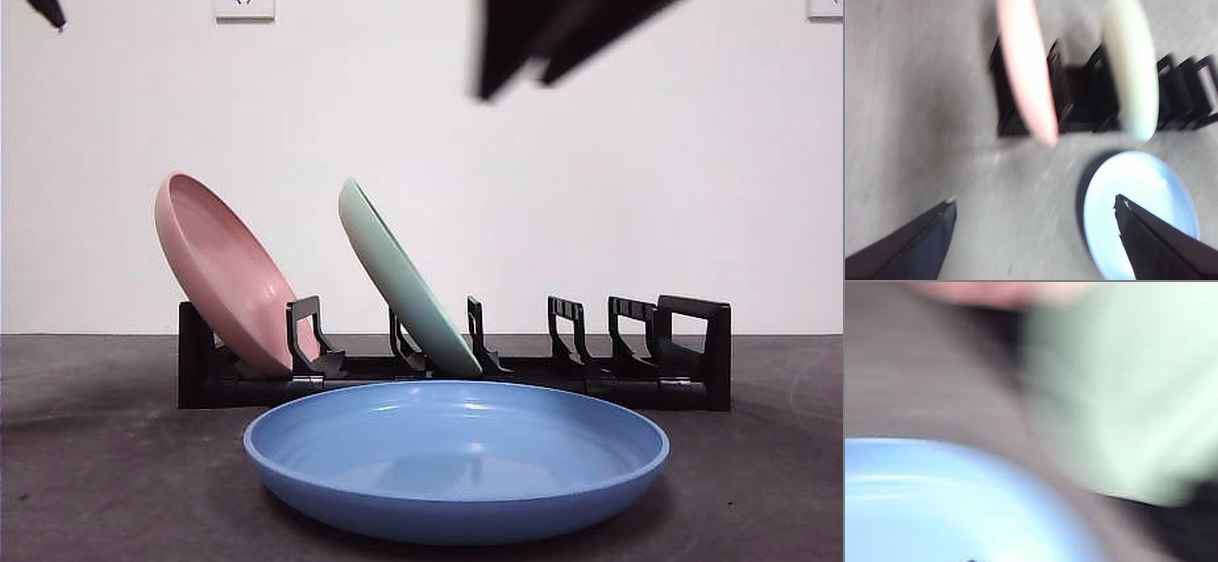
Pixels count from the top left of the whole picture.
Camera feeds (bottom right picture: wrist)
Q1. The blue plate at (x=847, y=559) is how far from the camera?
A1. The depth is 30.6 centimeters.

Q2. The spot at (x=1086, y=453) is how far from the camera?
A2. The depth is 28.5 centimeters.

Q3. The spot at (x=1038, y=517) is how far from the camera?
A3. The depth is 33.3 centimeters.

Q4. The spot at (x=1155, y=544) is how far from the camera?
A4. The depth is 34.1 centimeters.

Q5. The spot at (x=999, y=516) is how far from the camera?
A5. The depth is 32.9 centimeters.

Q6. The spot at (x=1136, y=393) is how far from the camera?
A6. The depth is 31.0 centimeters.

